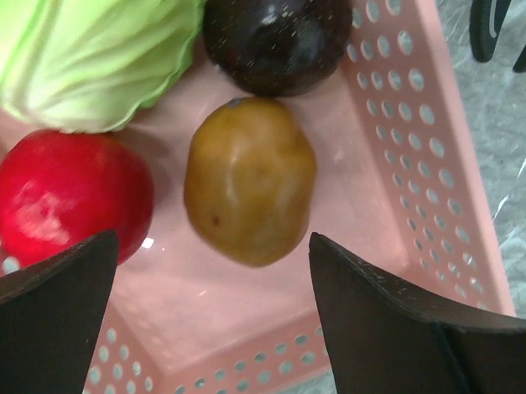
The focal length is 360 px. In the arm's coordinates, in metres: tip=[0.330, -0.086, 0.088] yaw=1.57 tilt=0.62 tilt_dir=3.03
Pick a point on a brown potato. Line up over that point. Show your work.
Brown potato: pixel (250, 178)
Where the gripper would land: (210, 222)
Gap right in the picture ≈ 0.017 m
Gap up in the picture ≈ 0.022 m
Picture right, in the arm's axes = (cos(yaw), sin(yaw)) = (cos(1.57), sin(1.57)) = (0.001, 1.000)
Picture up, in the arm's axes = (-sin(yaw), cos(yaw)) = (-1.000, 0.001)
Move = gap right × picture right + gap up × picture up = 0.017 × (0.001, 1.000) + 0.022 × (-1.000, 0.001) = (-0.022, 0.017) m
New position = tip + move = (0.330, -0.086) + (-0.022, 0.017) = (0.308, -0.069) m
Length of the move = √((-0.022)² + 0.017²) = 0.028 m
Lined up to begin with (within 0.02 m)? 0.028 ≥ 0.02, so no
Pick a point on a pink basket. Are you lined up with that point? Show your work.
Pink basket: pixel (417, 120)
Where the gripper would land: (210, 222)
Gap right in the picture ≈ 0.086 m
Gap up in the picture ≈ 0.048 m
Picture right, in the arm's axes = (cos(yaw), sin(yaw)) = (cos(1.57), sin(1.57)) = (0.001, 1.000)
Picture up, in the arm's axes = (-sin(yaw), cos(yaw)) = (-1.000, 0.001)
Move = gap right × picture right + gap up × picture up = 0.086 × (0.001, 1.000) + 0.048 × (-1.000, 0.001) = (-0.048, 0.086) m
New position = tip + move = (0.330, -0.086) + (-0.048, 0.086) = (0.282, 0.000) m
Length of the move = √((-0.048)² + 0.086²) = 0.098 m
Lined up (within 0.02 m)? 0.098 ≥ 0.02, so no
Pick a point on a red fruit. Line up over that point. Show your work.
Red fruit: pixel (70, 195)
Where the gripper would land: (210, 222)
Gap right in the picture ≈ -0.058 m
Gap up in the picture ≈ 0.018 m
Picture right, in the arm's axes = (cos(yaw), sin(yaw)) = (cos(1.57), sin(1.57)) = (0.001, 1.000)
Picture up, in the arm's axes = (-sin(yaw), cos(yaw)) = (-1.000, 0.001)
Move = gap right × picture right + gap up × picture up = -0.058 × (0.001, 1.000) + 0.018 × (-1.000, 0.001) = (-0.018, -0.058) m
New position = tip + move = (0.330, -0.086) + (-0.018, -0.058) = (0.312, -0.144) m
Length of the move = √((-0.018)² + (-0.058)²) = 0.061 m
Lined up to begin with (within 0.02 m)? 0.061 ≥ 0.02, so no
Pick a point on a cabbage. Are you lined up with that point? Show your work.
Cabbage: pixel (74, 53)
Where the gripper would land: (210, 222)
Gap right in the picture ≈ -0.046 m
Gap up in the picture ≈ 0.071 m
Picture right, in the arm's axes = (cos(yaw), sin(yaw)) = (cos(1.57), sin(1.57)) = (0.001, 1.000)
Picture up, in the arm's axes = (-sin(yaw), cos(yaw)) = (-1.000, 0.001)
Move = gap right × picture right + gap up × picture up = -0.046 × (0.001, 1.000) + 0.071 × (-1.000, 0.001) = (-0.071, -0.046) m
New position = tip + move = (0.330, -0.086) + (-0.071, -0.046) = (0.259, -0.132) m
Length of the move = √((-0.071)² + (-0.046)²) = 0.085 m
Lined up (within 0.02 m)? 0.085 ≥ 0.02, so no
